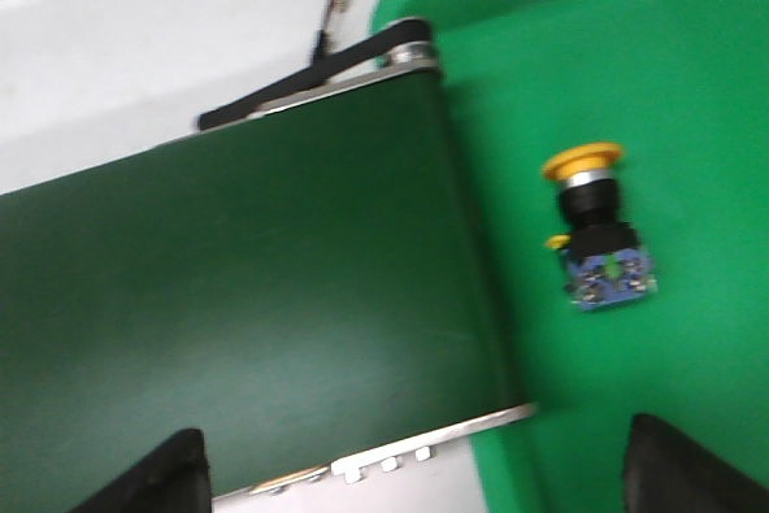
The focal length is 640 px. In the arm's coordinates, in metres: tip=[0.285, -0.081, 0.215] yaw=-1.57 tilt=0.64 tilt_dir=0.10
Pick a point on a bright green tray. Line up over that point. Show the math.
Bright green tray: at (728, 130)
Where the gripper would land: (457, 474)
Offset right in the picture: about 0.147 m
Offset up in the picture: about 0.171 m
Picture right, in the arm's axes = (cos(yaw), sin(yaw)) = (cos(-1.57), sin(-1.57)) = (0.001, -1.000)
Picture up, in the arm's axes = (-sin(yaw), cos(yaw)) = (1.000, 0.001)
Move = offset right * picture right + offset up * picture up = 0.147 * (0.001, -1.000) + 0.171 * (1.000, 0.001) = (0.171, -0.147) m
Target = tip + move = (0.285, -0.081) + (0.171, -0.147) = (0.456, -0.228) m
Distance to move = sqrt(0.171^2 + (-0.147)^2) = 0.225 m
Lined up already (within 0.02 m)? 0.225 >= 0.02, so no
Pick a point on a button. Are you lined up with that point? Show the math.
Button: at (595, 227)
Where the gripper would land: (457, 474)
Offset right in the picture: about 0.069 m
Offset up in the picture: about 0.110 m
Picture right, in the arm's axes = (cos(yaw), sin(yaw)) = (cos(-1.57), sin(-1.57)) = (0.001, -1.000)
Picture up, in the arm's axes = (-sin(yaw), cos(yaw)) = (1.000, 0.001)
Move = offset right * picture right + offset up * picture up = 0.069 * (0.001, -1.000) + 0.110 * (1.000, 0.001) = (0.110, -0.069) m
Target = tip + move = (0.285, -0.081) + (0.110, -0.069) = (0.395, -0.150) m
Distance to move = sqrt(0.110^2 + (-0.069)^2) = 0.130 m
Lined up (within 0.02 m)? 0.130 >= 0.02, so no
